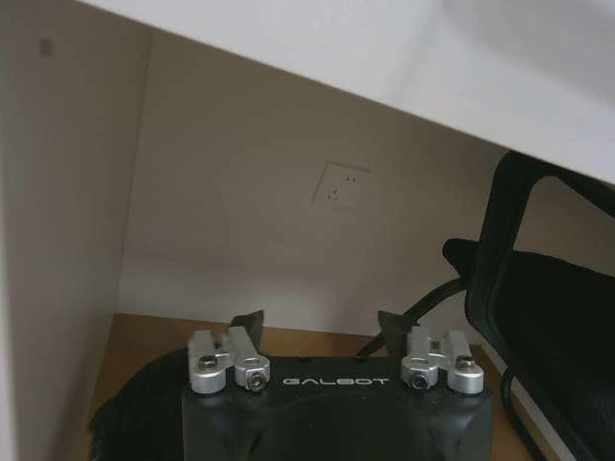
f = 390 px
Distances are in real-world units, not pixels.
> What's the as-the-crow-flies distance from pixel (x=354, y=108) to pixel (x=208, y=63)?
They're about 23.5 centimeters apart.
> Measure pixel (x=105, y=445) to pixel (x=410, y=89), straight line.
The distance is about 37.2 centimeters.
> Which of pixel (x=105, y=445) and pixel (x=410, y=89) is at the greater distance from the camera?
I'd go with pixel (x=105, y=445).
> distance camera pixel (x=354, y=108)
About 62.6 centimeters from the camera.
